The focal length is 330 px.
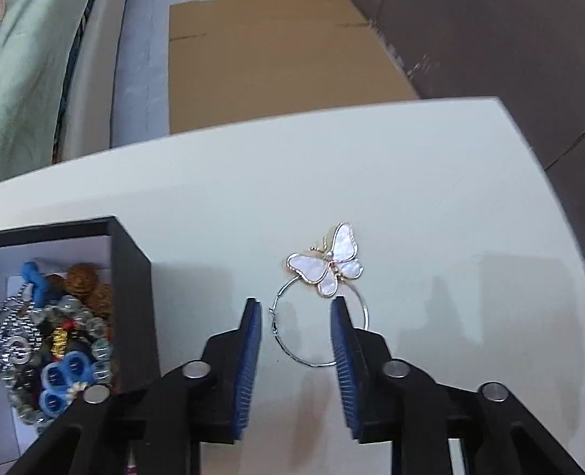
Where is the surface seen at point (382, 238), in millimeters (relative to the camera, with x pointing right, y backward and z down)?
(53, -192, 1)

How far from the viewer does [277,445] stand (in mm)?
145

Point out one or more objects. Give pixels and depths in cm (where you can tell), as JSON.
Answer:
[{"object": "butterfly ring", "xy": [320, 304]}, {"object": "white table", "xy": [455, 201], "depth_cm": 20.8}, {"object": "black jewelry box", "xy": [130, 287], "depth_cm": 12.6}]

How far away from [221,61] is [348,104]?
0.380m

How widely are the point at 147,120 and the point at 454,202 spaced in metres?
0.761

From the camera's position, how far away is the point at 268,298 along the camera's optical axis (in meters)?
0.172

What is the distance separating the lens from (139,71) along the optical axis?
79.9 cm

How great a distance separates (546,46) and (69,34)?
850 millimetres

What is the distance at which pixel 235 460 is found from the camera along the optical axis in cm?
13.9

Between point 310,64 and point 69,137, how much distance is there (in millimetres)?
710

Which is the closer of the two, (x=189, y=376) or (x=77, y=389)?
(x=189, y=376)

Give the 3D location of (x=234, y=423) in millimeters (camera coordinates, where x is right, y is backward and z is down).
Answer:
(-13, -68, 43)

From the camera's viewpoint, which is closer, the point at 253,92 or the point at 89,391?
the point at 89,391

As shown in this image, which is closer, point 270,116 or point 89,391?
point 89,391

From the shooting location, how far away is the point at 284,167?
0.201m

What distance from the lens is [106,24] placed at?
1.888 feet

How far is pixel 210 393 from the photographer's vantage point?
0.075 metres

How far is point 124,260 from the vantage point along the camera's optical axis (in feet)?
0.401
